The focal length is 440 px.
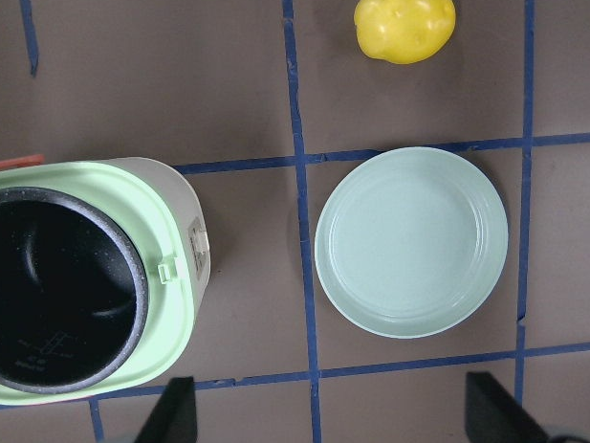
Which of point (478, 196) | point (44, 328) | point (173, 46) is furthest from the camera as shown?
point (478, 196)

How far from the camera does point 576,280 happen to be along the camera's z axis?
0.49 meters

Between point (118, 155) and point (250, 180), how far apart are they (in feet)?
0.43

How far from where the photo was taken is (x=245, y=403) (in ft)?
1.64

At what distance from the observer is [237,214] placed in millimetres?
458

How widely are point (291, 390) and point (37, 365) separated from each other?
280 mm

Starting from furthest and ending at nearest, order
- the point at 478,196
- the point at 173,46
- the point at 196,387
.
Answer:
the point at 196,387
the point at 478,196
the point at 173,46

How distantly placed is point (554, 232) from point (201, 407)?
0.44 metres

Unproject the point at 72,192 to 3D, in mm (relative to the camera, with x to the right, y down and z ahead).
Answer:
(-134, -17, 267)

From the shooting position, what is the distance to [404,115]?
17.54 inches

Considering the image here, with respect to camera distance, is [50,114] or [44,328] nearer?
[44,328]

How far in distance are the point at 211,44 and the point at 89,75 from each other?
12.1 centimetres

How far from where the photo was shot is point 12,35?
1.356 feet

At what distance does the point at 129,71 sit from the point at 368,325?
351 mm

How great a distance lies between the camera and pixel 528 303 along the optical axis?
0.49 metres

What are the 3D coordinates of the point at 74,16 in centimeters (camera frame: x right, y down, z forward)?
(-20.7, -19.2, 41.3)

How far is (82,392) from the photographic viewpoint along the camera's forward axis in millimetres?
288

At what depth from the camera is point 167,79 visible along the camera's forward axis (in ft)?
1.40

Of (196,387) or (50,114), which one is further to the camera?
(196,387)

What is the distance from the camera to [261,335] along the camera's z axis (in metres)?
0.49

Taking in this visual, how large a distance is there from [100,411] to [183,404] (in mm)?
437

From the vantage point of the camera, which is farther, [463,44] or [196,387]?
[196,387]

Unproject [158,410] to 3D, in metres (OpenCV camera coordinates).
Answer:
(-0.038, 0.053, 0.123)
